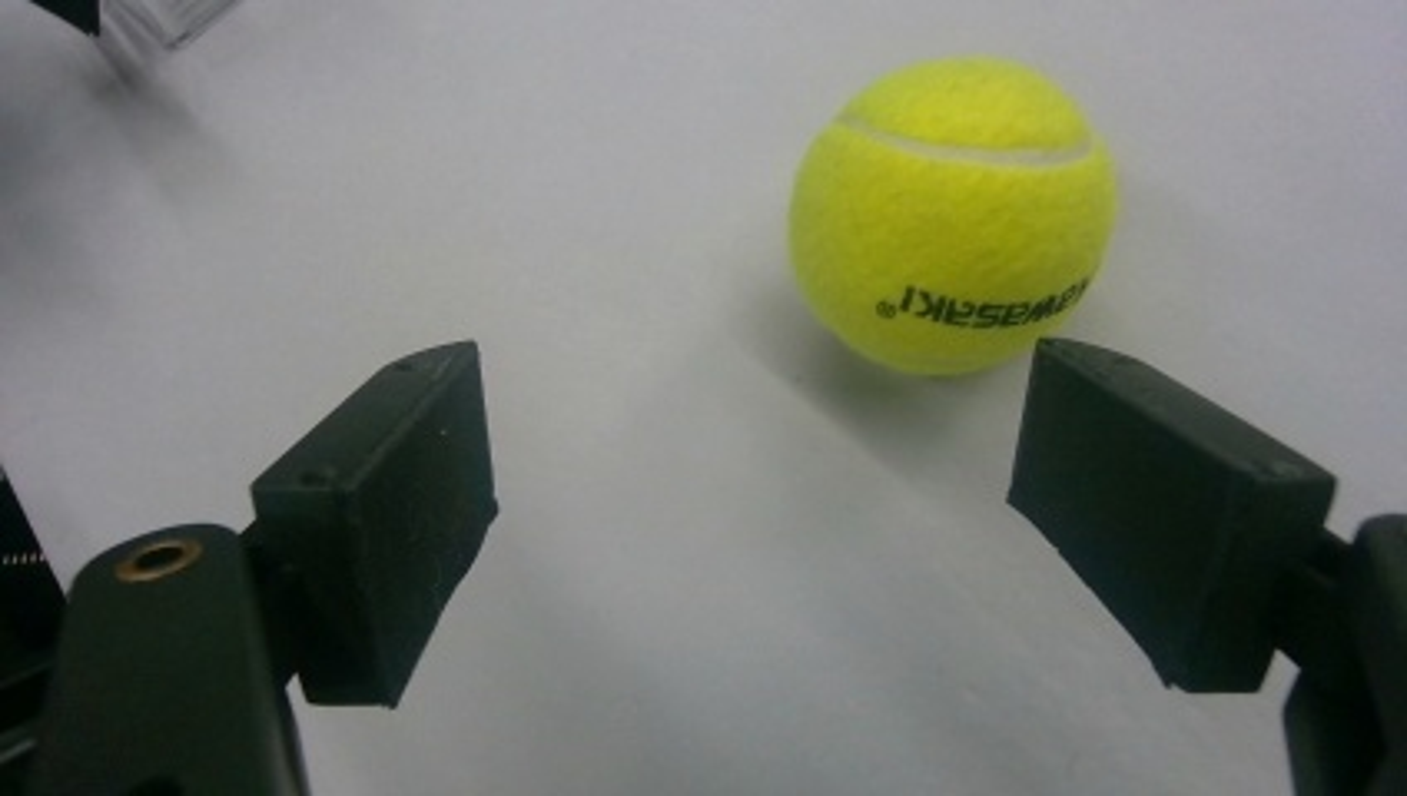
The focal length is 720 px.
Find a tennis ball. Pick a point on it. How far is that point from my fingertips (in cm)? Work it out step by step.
Where the fingertips would meet: at (759, 439), depth: about 11.2 cm
Tennis ball: at (954, 174), depth: about 12.7 cm
Forward = object depth - fingertip depth = 12.7 - 11.2 = 1.5 cm
Right of the fingertips: about 3.6 cm
Down from the fingertips: about -4.6 cm
Distance = sqrt(forward^2 + right^2 + down^2) = sqrt(1.5^2 + 3.6^2 + (-4.6)^2) = 6.0 cm
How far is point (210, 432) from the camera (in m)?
0.225
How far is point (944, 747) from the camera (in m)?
0.149
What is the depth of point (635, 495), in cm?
18.6
